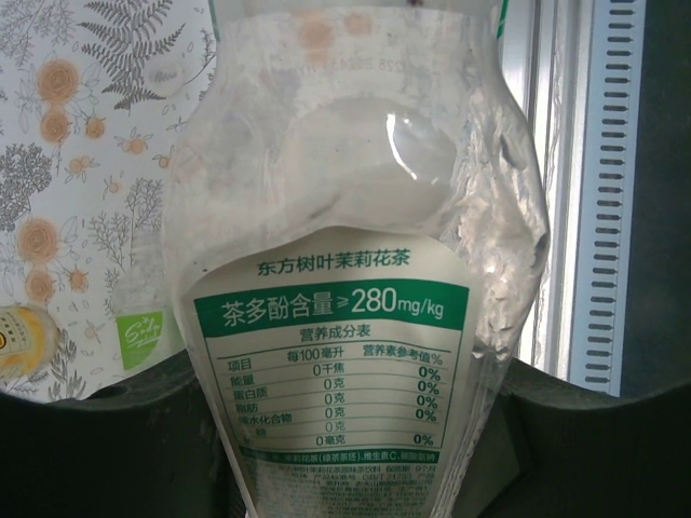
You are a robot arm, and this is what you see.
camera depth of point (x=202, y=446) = 0.079 meters
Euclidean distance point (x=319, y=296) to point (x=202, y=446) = 0.041 meters
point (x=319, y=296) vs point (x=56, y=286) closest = point (x=319, y=296)
